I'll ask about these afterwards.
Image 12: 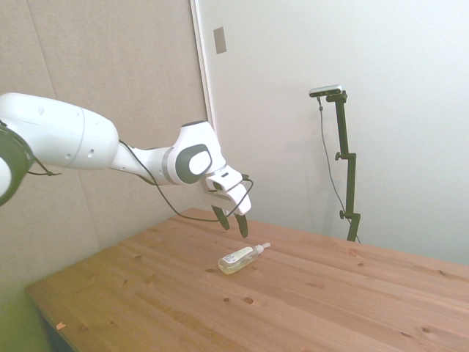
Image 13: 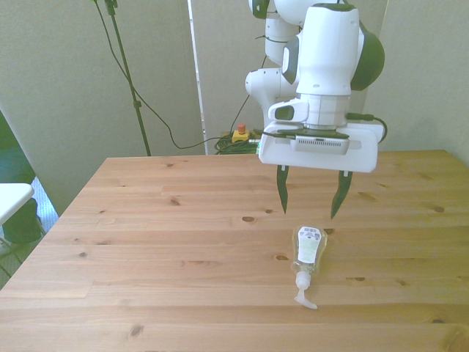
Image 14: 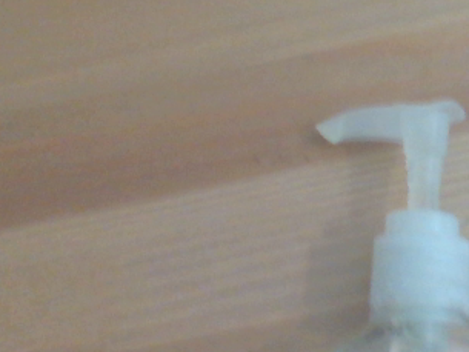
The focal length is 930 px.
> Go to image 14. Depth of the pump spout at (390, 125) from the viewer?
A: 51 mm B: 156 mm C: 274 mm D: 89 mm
C: 274 mm
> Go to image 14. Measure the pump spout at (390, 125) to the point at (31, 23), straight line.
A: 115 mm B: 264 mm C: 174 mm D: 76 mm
A: 115 mm
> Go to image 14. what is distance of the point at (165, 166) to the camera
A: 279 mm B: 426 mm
A: 279 mm
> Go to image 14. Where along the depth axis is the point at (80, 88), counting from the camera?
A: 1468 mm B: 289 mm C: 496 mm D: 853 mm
B: 289 mm
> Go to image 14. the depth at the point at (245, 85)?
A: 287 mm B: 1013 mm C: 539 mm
A: 287 mm
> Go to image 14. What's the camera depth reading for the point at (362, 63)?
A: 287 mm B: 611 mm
A: 287 mm
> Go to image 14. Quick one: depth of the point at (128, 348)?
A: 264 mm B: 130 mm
A: 264 mm
